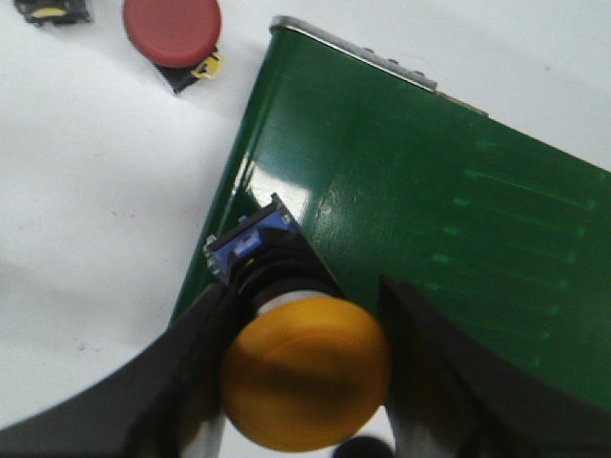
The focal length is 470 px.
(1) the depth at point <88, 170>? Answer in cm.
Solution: 25.3
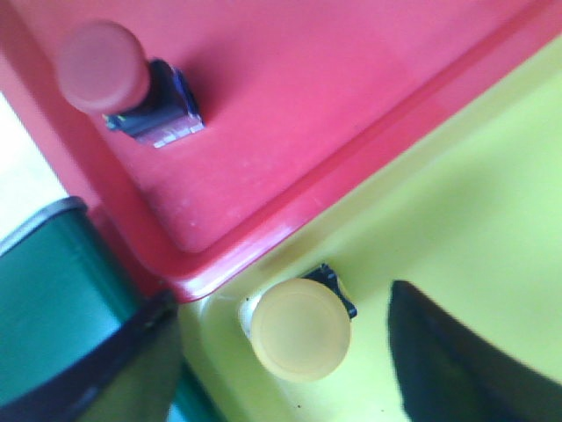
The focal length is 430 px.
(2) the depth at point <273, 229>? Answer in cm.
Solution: 21.0
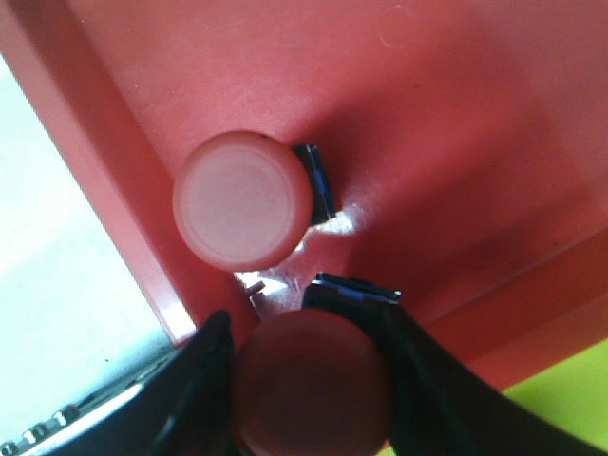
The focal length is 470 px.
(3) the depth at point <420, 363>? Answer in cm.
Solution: 8.4
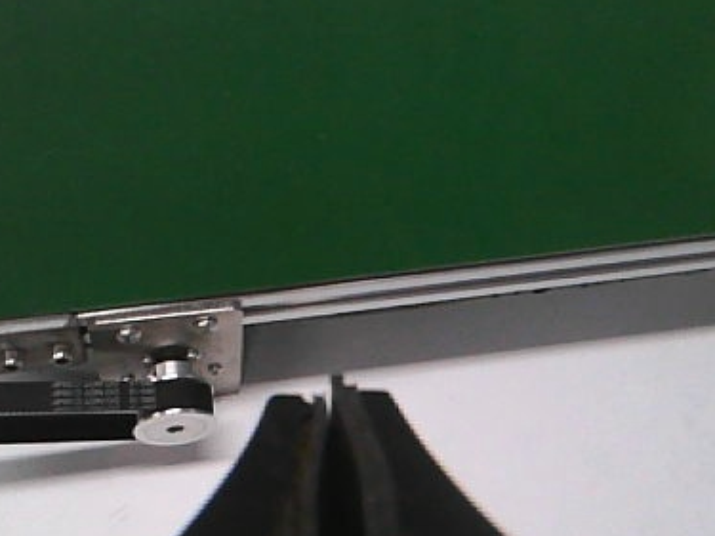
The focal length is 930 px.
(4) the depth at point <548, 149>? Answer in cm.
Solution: 34.0
